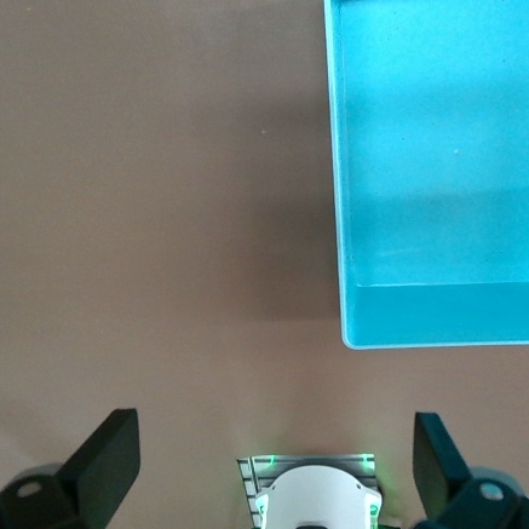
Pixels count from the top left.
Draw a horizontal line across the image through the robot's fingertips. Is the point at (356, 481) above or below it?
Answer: Below.
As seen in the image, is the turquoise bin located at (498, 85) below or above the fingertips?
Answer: Above.
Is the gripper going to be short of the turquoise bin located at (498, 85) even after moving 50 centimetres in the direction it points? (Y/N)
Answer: N.
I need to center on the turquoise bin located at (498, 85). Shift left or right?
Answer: Right.
